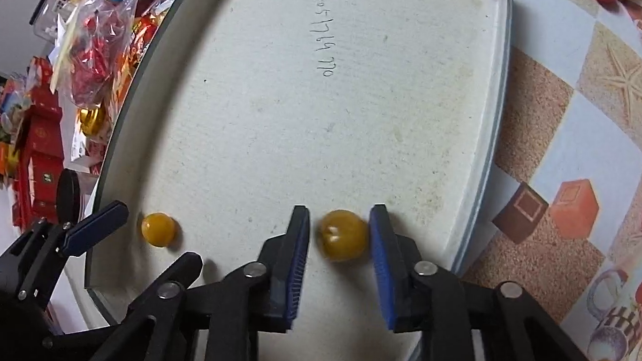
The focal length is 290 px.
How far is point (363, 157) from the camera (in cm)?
13.6
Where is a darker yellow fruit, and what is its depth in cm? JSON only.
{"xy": [343, 235], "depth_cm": 11.2}
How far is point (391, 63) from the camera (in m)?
0.143
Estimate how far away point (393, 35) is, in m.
0.147
